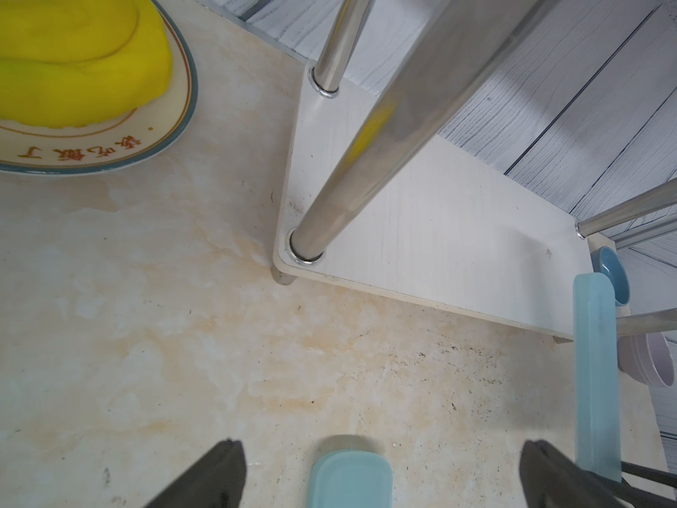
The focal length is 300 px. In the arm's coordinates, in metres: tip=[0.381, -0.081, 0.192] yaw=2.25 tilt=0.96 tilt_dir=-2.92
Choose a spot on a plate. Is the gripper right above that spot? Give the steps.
Plate: pixel (97, 155)
Where the gripper would land: (255, 420)
Gap right in the image ~ -0.135 m
Gap up in the image ~ 0.167 m
Image right, in the arm's axes = (cos(yaw), sin(yaw)) = (cos(2.25), sin(2.25)) = (-0.628, 0.778)
Image up, in the arm's axes = (-sin(yaw), cos(yaw)) = (-0.778, -0.628)
Move = gap right * image right + gap up * image up = -0.135 * (-0.628, 0.778) + 0.167 * (-0.778, -0.628) = (-0.045, -0.210) m
New position = tip + move = (0.381, -0.081) + (-0.045, -0.210) = (0.336, -0.291) m
Distance to move = sqrt((-0.045)**2 + (-0.210)**2) = 0.215 m
Lined up (within 0.02 m)? 0.215 >= 0.02, so no
